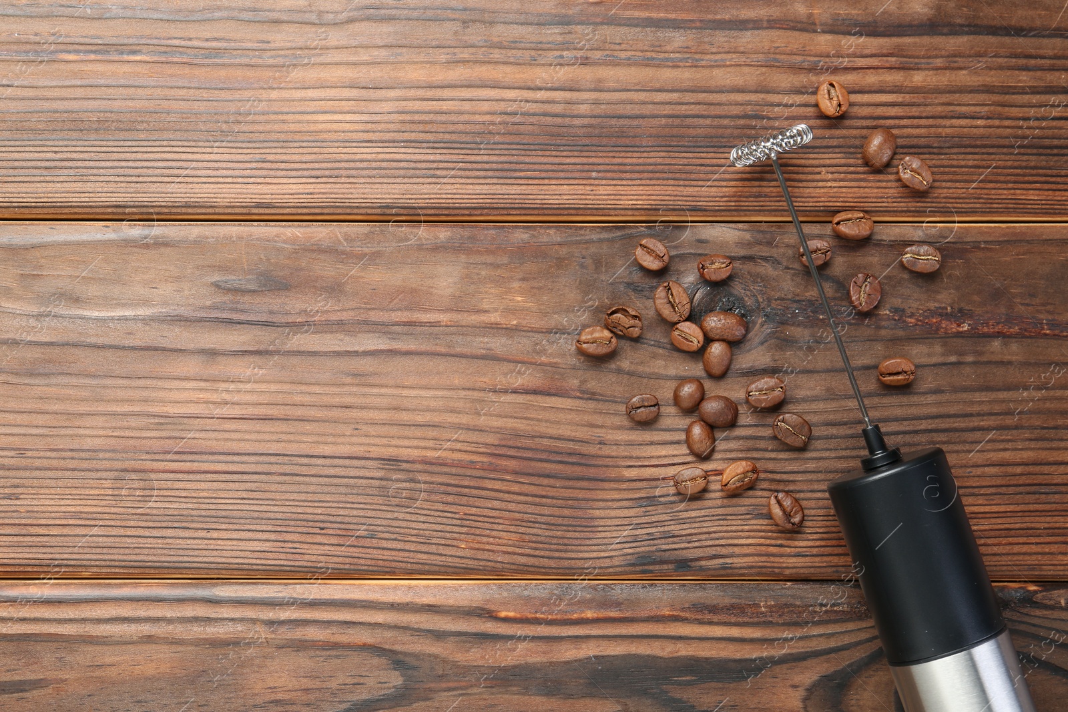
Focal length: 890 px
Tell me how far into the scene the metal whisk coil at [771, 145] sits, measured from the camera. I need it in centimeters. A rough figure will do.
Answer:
About 24cm
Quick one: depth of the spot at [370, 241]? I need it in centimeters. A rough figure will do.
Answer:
About 26cm
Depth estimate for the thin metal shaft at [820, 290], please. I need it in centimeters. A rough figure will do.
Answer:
About 24cm
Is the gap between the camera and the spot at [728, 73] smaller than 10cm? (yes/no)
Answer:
No
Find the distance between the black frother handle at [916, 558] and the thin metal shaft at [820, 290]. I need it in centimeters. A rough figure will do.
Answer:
About 7cm
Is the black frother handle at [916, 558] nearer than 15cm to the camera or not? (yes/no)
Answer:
No
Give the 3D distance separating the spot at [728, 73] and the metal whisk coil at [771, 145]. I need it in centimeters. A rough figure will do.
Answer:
About 3cm
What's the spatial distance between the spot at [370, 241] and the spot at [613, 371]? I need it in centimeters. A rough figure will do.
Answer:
About 8cm
